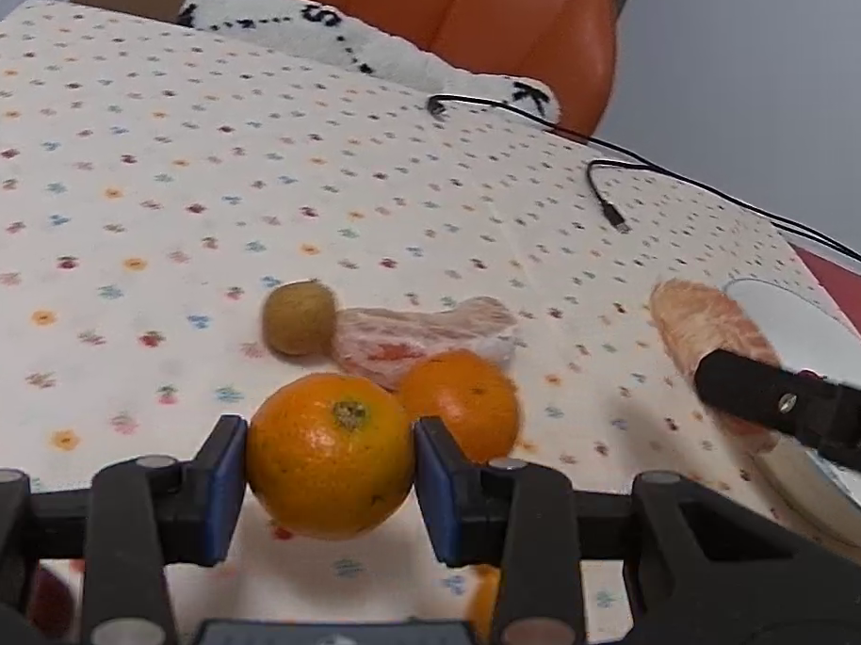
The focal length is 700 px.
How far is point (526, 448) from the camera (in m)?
0.244
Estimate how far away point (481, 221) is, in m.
0.381
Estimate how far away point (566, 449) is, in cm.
25.0
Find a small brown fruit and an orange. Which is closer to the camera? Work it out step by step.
Small brown fruit: pixel (296, 311), depth ≈ 23.2 cm
Orange: pixel (328, 446), depth ≈ 13.4 cm
Comparison: 13.4 < 23.2
Closer to the camera: orange
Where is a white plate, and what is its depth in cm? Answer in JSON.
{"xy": [793, 323], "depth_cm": 36.1}
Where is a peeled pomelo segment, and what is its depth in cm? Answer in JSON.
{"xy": [375, 345], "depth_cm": 23.8}
